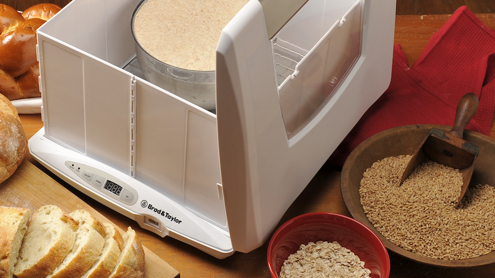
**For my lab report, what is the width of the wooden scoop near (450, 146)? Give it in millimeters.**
73 millimeters

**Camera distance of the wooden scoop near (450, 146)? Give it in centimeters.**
161.2 centimeters

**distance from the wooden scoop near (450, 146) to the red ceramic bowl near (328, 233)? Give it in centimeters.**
21.9 centimeters

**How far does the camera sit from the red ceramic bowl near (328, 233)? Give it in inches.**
61.5 inches

